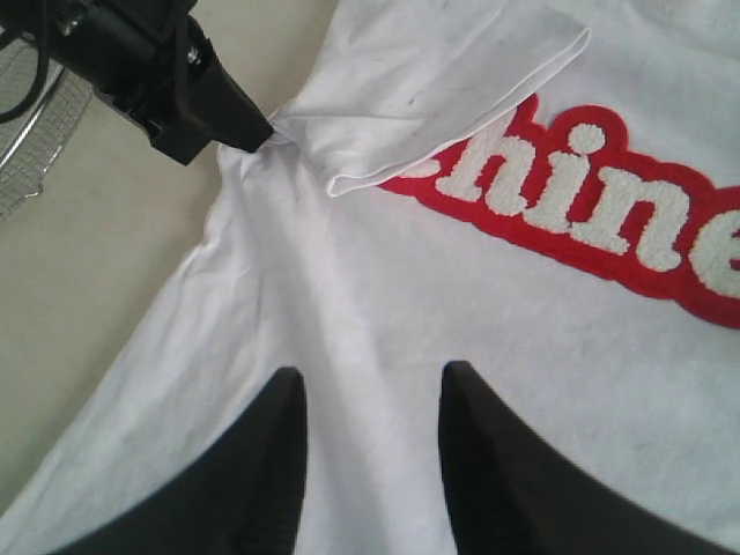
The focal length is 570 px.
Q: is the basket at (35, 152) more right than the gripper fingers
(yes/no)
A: No
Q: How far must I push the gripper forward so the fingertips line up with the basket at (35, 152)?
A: 328 millimetres
